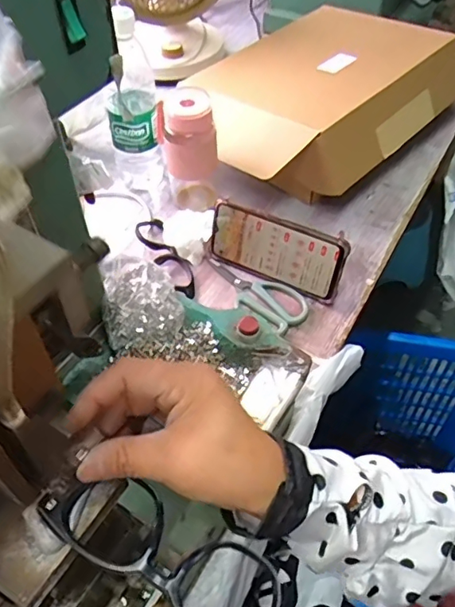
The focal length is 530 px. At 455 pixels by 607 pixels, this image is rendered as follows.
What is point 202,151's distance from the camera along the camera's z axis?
671 millimetres

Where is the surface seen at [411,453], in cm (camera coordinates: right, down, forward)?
(43.4, 35.4, 124.2)

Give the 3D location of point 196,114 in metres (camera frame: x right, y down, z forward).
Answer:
(-0.037, -0.221, 0.626)

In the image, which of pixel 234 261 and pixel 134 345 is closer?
pixel 134 345

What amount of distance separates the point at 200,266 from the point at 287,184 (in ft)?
0.594

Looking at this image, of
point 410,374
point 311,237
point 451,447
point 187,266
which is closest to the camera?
point 311,237

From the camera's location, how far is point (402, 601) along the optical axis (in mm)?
326

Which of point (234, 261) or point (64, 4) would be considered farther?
point (234, 261)

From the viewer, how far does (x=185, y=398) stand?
0.896 ft

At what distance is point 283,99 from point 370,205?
0.499 m

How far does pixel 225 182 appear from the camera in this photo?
736mm

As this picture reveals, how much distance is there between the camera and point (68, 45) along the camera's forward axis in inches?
11.37

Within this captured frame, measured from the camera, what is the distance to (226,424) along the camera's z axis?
272mm

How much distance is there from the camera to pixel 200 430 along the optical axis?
26.9 cm

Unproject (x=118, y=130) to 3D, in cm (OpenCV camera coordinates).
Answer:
(-14.2, -22.5, 69.5)

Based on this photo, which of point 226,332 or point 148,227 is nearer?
point 226,332

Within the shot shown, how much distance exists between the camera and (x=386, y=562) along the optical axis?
31.8 cm

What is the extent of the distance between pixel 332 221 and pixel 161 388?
504mm

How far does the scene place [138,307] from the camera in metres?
0.502

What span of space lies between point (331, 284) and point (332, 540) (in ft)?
1.137

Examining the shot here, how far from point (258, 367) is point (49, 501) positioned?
248mm

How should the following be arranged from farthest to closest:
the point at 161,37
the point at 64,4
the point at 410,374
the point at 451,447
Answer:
the point at 451,447 > the point at 410,374 > the point at 161,37 > the point at 64,4

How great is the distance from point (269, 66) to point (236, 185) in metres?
0.464
